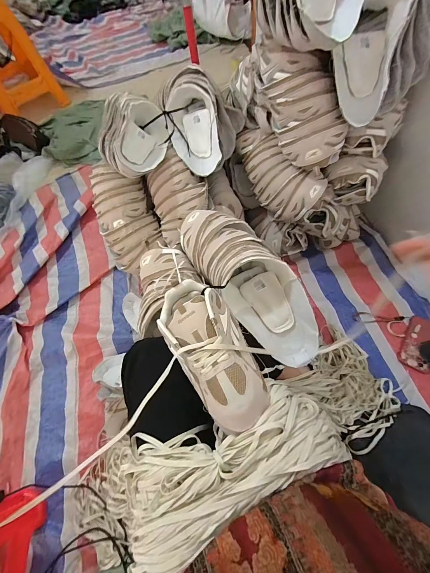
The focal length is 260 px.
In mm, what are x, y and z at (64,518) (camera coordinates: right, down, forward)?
(-362, 560, 616)

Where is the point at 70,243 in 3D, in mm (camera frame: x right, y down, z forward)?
(-575, -171, 1018)

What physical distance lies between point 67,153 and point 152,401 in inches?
50.70

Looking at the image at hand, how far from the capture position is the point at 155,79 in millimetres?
1607

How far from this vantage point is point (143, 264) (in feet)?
1.993

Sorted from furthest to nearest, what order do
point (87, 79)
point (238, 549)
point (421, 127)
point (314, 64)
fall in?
point (87, 79), point (421, 127), point (314, 64), point (238, 549)

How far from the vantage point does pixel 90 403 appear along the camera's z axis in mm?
737

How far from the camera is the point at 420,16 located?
50.8 cm

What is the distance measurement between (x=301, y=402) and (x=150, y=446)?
0.254m

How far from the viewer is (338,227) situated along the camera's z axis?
79.1 cm

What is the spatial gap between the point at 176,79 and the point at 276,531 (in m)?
0.966

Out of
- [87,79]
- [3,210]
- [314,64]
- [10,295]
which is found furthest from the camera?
[87,79]

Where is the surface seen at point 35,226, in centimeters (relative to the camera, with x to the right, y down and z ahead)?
(-75.0, -25.1, 107.0)

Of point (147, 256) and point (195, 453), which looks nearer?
point (195, 453)

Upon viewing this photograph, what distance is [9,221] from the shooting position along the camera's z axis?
3.496 ft

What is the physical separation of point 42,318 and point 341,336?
0.972 m

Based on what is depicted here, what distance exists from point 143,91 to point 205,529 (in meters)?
2.005

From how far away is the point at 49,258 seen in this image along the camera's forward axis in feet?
3.185

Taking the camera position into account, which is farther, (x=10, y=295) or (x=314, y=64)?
(x=10, y=295)

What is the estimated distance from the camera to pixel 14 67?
4.550 ft

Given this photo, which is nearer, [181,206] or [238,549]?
[238,549]

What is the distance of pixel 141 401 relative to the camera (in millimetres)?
432

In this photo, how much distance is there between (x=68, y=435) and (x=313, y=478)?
2.197 ft
